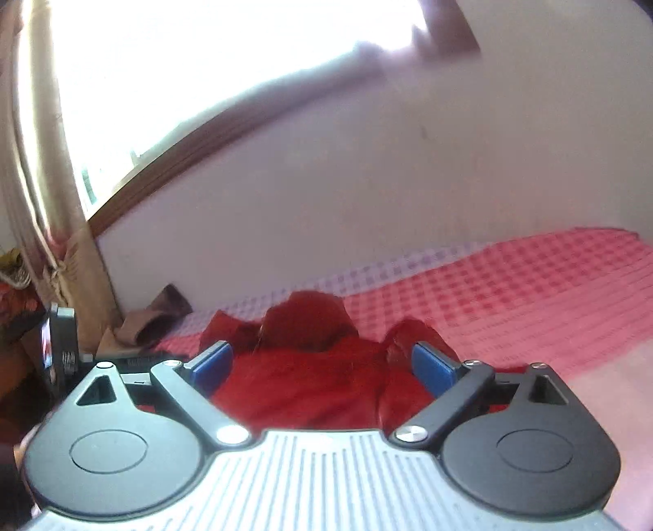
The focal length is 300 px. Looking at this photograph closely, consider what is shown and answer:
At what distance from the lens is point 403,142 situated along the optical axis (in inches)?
16.07

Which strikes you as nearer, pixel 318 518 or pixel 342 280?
pixel 318 518

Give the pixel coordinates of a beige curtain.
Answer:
(49,204)

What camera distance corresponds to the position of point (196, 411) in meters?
0.06

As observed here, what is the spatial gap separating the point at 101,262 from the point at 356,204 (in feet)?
2.69

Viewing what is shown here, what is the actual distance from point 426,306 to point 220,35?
65.9cm

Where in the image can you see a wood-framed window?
[204, 139]

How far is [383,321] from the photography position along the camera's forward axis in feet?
1.32

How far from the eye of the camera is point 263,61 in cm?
45.6

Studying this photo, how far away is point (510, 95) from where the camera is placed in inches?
12.80

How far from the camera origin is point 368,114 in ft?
1.33

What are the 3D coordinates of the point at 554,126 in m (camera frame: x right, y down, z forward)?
(0.338, -0.229, 0.317)

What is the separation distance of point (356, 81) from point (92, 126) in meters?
0.86

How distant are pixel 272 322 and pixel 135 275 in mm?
601

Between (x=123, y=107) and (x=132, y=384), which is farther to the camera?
(x=123, y=107)

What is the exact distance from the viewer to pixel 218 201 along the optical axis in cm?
54.2

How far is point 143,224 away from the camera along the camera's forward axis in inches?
24.89

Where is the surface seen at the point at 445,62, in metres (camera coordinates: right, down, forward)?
(0.172, -0.318, 0.337)

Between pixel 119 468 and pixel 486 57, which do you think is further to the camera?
pixel 486 57
